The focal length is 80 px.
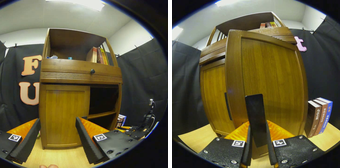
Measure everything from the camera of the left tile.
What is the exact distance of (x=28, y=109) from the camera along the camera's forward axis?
26.73 inches

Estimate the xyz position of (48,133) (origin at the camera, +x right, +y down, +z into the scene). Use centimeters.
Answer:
(-17.3, 33.2, 30.9)

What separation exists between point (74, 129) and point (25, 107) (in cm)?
72.1

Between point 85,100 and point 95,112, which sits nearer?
point 85,100

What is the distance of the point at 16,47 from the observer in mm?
685

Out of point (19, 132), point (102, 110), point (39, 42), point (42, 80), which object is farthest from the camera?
point (39, 42)

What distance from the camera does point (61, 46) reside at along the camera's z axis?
76.7 cm

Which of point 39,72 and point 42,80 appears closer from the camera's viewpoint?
point 42,80

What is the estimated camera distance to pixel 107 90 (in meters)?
0.680

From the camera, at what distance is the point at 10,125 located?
1.519 ft

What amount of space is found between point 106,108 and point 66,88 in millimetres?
466

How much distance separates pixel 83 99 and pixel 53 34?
71.4cm

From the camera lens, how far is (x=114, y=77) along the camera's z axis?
0.503 meters

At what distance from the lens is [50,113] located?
0.333m

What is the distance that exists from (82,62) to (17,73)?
0.841 metres

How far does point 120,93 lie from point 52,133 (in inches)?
21.20

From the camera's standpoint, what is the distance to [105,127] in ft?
1.940

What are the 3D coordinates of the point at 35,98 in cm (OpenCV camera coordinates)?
(-54.8, 20.4, 72.3)

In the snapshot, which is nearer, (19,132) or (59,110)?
(19,132)

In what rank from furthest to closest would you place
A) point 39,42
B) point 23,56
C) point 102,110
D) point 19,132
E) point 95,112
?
point 39,42, point 23,56, point 102,110, point 95,112, point 19,132

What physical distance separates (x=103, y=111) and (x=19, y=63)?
1156 millimetres

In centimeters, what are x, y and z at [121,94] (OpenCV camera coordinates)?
(28.9, 7.9, 50.3)

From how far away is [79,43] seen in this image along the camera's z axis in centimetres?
75.3
